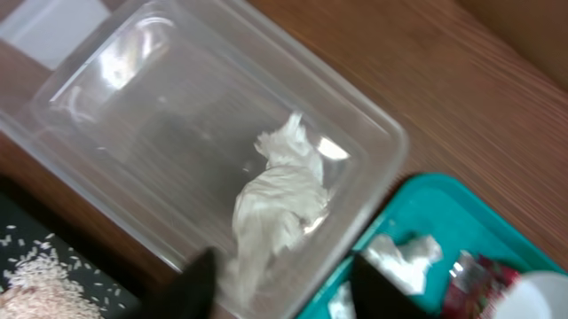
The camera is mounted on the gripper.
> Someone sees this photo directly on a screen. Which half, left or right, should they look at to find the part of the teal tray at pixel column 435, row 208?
Right.
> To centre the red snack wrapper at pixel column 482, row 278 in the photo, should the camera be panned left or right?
Right.
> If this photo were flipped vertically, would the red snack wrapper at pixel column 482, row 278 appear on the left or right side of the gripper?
Right.
